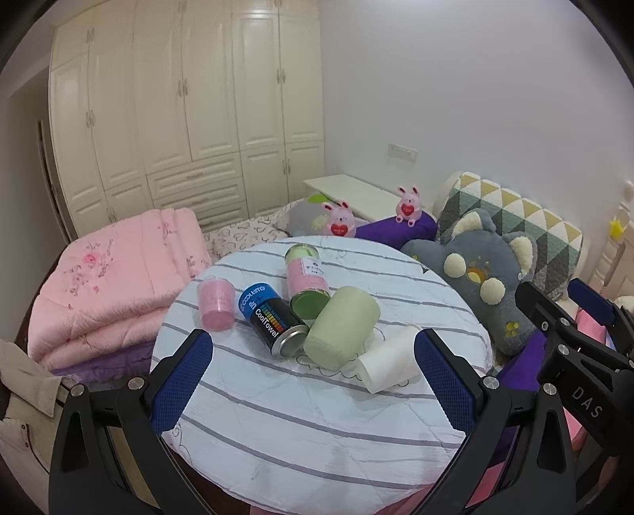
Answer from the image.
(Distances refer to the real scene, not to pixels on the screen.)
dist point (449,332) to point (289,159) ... 198 cm
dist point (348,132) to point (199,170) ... 120 cm
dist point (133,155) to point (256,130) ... 101 cm
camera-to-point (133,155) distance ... 134 cm
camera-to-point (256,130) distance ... 174 cm
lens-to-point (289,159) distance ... 200 cm
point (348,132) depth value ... 171 cm
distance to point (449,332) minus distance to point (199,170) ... -134 cm
